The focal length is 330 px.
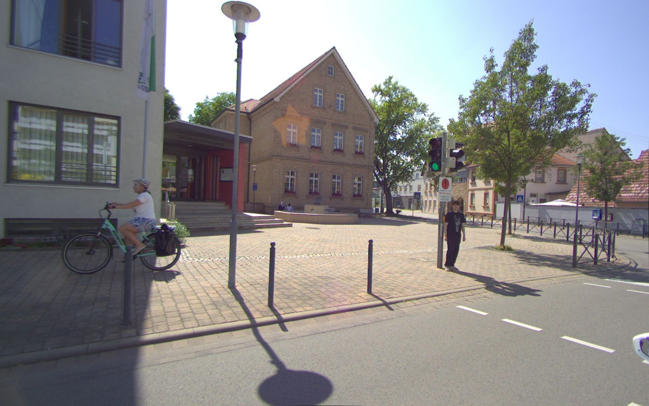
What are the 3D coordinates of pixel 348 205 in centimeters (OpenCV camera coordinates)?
(217, 5, 3359)

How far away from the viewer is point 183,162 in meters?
17.7

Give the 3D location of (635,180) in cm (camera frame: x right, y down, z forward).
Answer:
(2865, -223, 3088)

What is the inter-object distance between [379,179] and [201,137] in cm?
2899

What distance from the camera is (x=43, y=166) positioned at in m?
8.95

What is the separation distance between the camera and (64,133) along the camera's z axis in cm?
916

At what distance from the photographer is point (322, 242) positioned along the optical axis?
449 inches

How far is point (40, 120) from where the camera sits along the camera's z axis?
884 cm

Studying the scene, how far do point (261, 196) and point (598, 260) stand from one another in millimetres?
25523

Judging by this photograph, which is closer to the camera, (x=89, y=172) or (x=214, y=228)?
(x=89, y=172)

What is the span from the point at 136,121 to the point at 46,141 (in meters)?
2.24

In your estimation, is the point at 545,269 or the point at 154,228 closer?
the point at 154,228

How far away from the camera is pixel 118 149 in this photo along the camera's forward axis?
9382 millimetres

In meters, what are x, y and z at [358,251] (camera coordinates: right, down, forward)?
(0.94, 1.33, 10.10)

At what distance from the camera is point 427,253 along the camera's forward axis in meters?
10.1

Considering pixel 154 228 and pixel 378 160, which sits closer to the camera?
pixel 154 228

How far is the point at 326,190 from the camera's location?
3222cm

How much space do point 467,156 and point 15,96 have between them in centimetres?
1423

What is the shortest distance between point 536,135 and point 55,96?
1371 cm

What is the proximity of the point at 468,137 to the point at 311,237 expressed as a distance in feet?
22.0

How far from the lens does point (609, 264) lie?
391 inches

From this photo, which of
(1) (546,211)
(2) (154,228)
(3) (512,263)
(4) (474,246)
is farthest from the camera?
(1) (546,211)

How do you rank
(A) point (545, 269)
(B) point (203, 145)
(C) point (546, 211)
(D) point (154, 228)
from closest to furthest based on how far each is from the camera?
(D) point (154, 228)
(A) point (545, 269)
(B) point (203, 145)
(C) point (546, 211)
